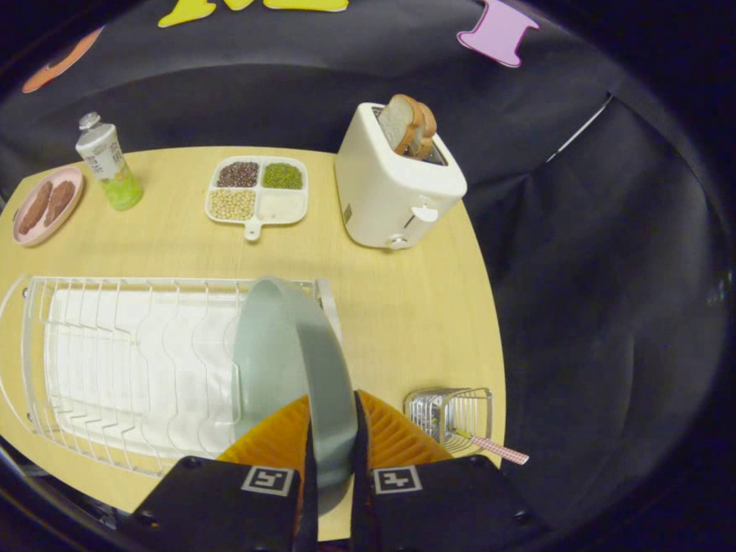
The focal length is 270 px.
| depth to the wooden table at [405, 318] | 41.3 centimetres. |
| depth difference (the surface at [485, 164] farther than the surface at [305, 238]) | 32.5 centimetres. |
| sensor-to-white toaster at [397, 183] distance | 31.1 centimetres. |
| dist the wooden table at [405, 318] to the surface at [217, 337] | 27.5 centimetres. |
